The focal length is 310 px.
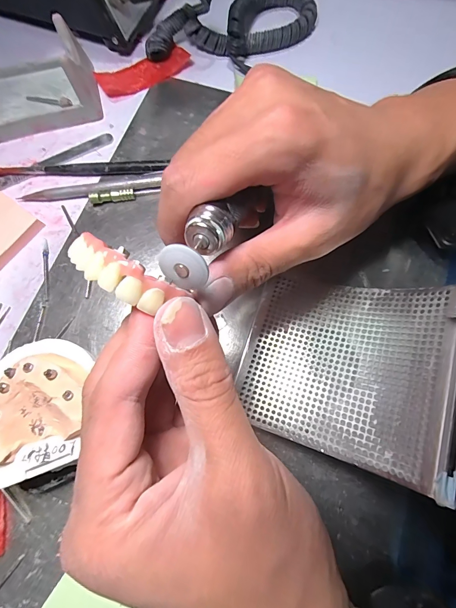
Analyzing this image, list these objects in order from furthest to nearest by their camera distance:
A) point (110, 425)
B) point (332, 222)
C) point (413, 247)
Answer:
point (413, 247)
point (332, 222)
point (110, 425)

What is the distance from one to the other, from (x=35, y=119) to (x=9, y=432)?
0.238m

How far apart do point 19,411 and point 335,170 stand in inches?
7.42

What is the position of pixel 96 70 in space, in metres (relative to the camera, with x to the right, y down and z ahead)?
(-0.117, -0.208, 0.281)

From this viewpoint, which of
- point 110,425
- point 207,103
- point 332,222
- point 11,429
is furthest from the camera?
point 207,103

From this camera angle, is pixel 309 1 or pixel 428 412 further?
pixel 309 1

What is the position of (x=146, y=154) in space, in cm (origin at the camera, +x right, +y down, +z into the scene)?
(-6.5, -12.0, 25.3)

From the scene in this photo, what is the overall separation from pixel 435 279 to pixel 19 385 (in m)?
0.261

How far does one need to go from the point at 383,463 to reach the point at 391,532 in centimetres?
6.2

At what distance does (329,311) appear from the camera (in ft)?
0.642

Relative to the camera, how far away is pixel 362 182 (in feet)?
0.437

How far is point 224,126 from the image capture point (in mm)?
127

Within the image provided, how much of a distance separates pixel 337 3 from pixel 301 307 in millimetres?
329

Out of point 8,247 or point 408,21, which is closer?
point 8,247

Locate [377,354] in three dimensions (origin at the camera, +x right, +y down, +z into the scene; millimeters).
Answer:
(81, 28, 171)

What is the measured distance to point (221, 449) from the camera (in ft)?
0.306

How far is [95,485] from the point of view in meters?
0.091

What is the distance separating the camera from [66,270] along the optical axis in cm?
22.5

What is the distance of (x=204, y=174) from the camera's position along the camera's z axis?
0.382 feet

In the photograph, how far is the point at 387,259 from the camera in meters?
0.223

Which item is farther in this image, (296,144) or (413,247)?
(413,247)

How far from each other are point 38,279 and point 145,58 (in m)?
0.220

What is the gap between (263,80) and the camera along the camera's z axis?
122 mm
